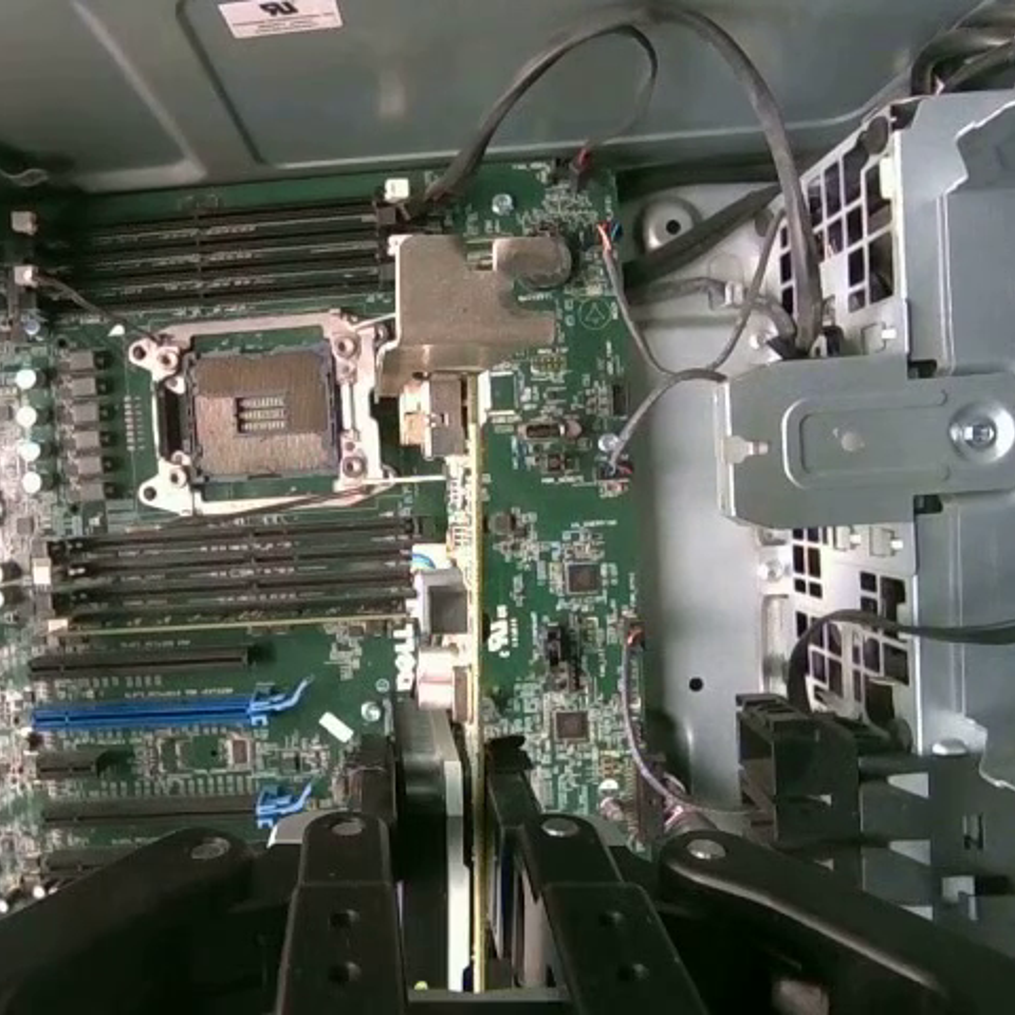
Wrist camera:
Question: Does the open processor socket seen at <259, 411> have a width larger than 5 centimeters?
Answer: yes

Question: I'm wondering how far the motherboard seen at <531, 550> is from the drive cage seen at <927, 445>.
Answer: about 13.8 centimeters

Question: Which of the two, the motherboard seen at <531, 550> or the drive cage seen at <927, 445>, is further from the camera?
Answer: the motherboard

